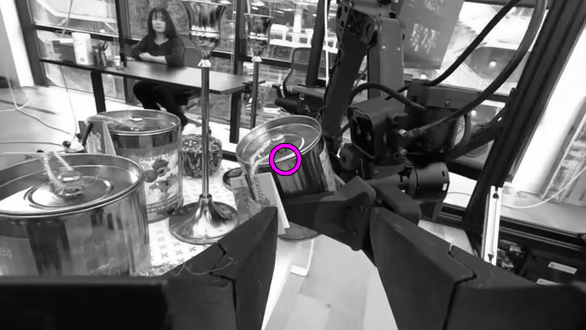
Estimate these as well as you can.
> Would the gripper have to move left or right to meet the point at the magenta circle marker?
left
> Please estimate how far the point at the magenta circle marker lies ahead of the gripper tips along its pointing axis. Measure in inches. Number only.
5.0
